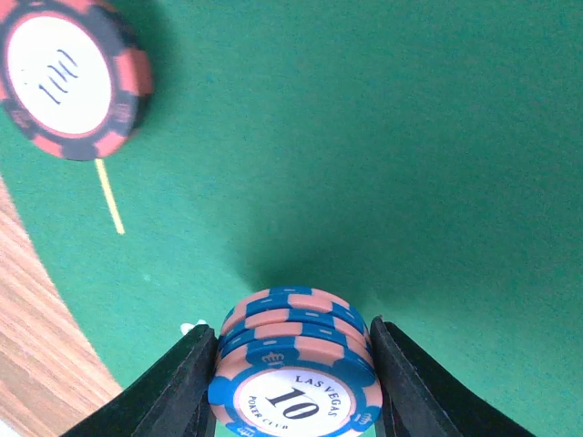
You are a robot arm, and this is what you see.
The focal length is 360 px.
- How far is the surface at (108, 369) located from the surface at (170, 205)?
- roughly 3.3 inches
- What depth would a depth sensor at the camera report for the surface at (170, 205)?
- roughly 4.2 inches
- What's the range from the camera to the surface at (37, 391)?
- roughly 6.4 inches
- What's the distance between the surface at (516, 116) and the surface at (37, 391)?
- roughly 8.4 inches
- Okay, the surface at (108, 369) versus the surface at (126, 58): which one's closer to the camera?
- the surface at (126, 58)
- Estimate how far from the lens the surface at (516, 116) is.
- roughly 3.2 inches
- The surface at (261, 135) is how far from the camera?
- roughly 3.7 inches
